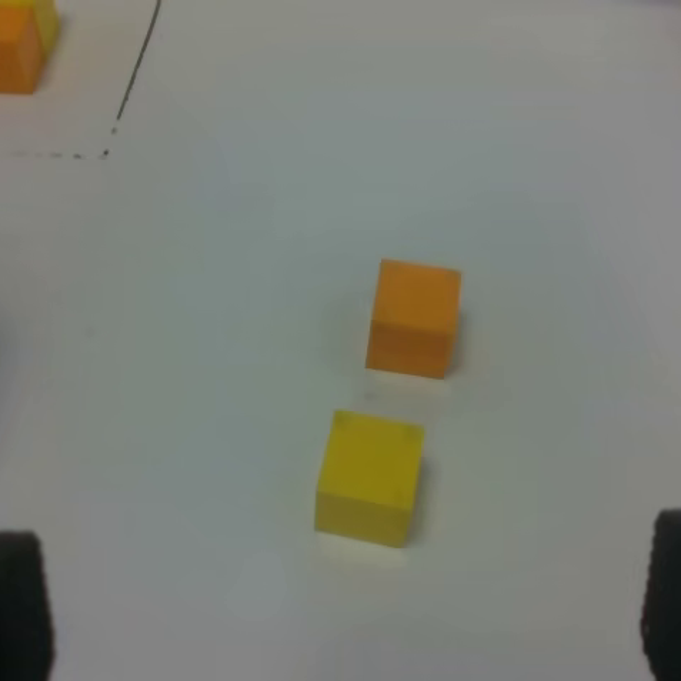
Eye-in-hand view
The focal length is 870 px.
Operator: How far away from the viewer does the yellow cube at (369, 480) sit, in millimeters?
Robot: 361 millimeters
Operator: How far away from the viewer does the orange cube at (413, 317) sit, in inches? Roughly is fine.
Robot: 16 inches
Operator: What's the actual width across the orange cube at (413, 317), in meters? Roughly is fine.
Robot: 0.04 meters
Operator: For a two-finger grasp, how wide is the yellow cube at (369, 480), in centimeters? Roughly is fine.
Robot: 4 centimeters
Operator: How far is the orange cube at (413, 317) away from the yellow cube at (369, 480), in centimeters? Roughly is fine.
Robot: 9 centimeters
